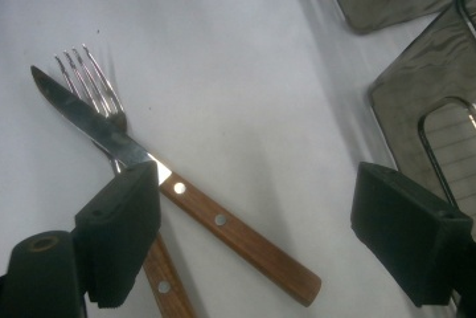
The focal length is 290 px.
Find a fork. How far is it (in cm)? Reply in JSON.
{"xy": [171, 294], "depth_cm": 14.3}
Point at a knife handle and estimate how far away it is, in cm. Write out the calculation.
Position in the image: (292, 277)
Edges: (165, 181), (315, 294)
Apparent size = sqrt((315 - 165)**2 + (294 - 181)**2) = 188 px
True size ~ 9.7 cm
Distance from the camera = focal length * true size / apparent size = 290 * 9.7 / 188 = 15.0 cm
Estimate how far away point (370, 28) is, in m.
0.179
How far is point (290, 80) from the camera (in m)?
0.178
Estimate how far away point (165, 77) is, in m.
0.179
